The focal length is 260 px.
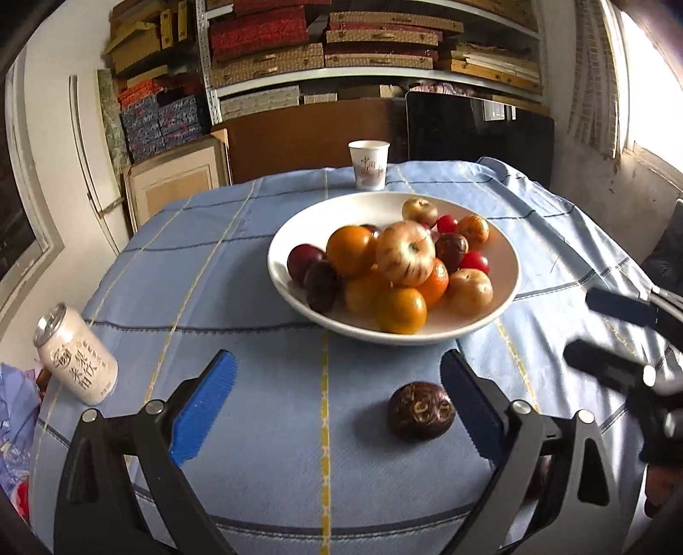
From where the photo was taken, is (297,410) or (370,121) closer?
(297,410)

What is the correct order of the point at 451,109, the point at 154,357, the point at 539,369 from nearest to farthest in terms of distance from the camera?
the point at 539,369 < the point at 154,357 < the point at 451,109

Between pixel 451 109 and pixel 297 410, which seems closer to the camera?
pixel 297 410

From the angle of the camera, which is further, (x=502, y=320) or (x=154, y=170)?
(x=154, y=170)

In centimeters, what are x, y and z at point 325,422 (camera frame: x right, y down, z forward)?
(-0.8, 9.4, 15.8)

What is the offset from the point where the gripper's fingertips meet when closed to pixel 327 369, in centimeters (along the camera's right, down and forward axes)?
(-0.8, 3.2, 5.9)

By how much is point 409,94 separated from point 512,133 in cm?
61.6

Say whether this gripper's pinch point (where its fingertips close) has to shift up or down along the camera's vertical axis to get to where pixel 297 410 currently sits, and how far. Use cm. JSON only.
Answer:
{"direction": "down", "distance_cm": 5.5}

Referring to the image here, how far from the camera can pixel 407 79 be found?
1.026 m

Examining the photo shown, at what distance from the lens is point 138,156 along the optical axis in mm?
1069

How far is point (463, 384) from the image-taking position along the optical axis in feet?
0.288

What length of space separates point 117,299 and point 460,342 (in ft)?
1.337

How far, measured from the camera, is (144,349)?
8.27 inches

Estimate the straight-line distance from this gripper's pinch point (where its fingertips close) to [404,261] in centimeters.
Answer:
7.4

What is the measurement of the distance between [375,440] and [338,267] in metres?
0.123

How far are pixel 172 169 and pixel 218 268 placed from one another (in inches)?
45.00

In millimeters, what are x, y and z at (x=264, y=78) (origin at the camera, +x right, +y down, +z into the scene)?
(-343, -943, 915)

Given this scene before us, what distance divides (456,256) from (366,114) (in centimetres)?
112.6

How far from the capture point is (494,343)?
190mm

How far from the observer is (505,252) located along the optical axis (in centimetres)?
23.3

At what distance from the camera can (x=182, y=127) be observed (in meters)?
1.037

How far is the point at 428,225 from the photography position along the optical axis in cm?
29.5

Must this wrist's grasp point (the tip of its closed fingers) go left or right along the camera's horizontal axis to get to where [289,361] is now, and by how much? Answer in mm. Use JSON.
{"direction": "left", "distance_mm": 38}

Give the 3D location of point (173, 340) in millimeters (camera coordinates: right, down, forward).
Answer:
(-162, 59, 219)

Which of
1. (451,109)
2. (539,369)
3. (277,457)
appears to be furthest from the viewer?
(451,109)

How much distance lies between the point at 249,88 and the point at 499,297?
1.309 metres

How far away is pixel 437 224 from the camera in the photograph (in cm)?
29.8
